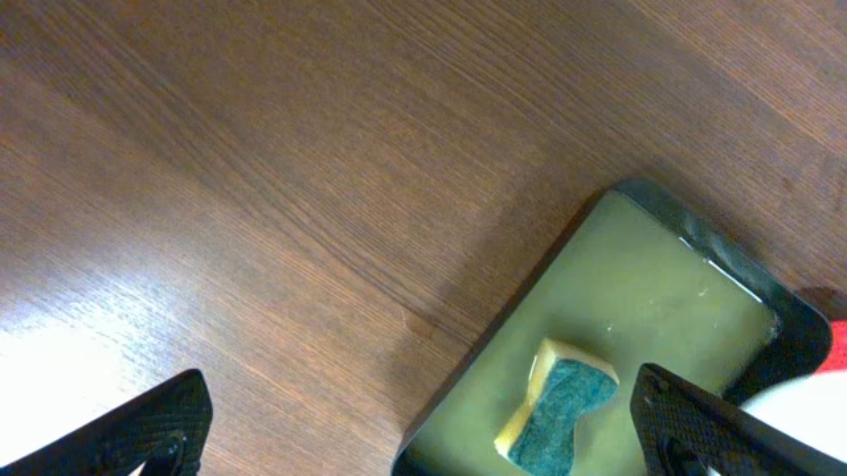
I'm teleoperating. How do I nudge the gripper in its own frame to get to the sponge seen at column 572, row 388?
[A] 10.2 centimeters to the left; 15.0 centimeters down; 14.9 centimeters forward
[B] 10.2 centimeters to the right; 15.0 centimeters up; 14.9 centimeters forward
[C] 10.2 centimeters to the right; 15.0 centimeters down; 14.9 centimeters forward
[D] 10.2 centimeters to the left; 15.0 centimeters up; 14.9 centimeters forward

[C]

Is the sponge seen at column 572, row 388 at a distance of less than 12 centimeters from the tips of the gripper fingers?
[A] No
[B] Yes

[A]

